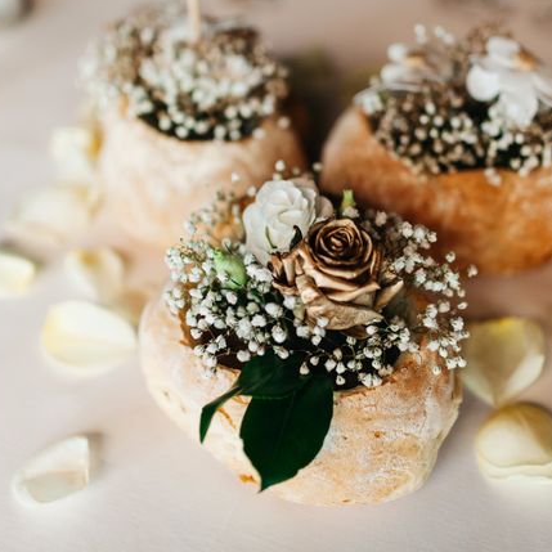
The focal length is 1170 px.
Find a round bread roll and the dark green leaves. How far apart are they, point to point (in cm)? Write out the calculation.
Round bread roll: at (353, 441), depth ≈ 52.5 cm
Dark green leaves: at (278, 416), depth ≈ 51.0 cm
Offset in the image plane ≈ 3.6 cm
Depth offset = 52.5 − 51.0 = 1.5 cm
Total distance = √(offset in the image plane² + depth offset²) = √(3.6² + 1.5²) = 3.9 cm
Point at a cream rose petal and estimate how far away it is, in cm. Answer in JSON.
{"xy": [526, 445], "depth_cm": 57.6}
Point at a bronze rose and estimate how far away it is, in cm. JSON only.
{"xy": [336, 276], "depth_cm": 51.3}
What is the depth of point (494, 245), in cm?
65.4
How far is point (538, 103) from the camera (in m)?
0.642
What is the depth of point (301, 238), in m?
0.537
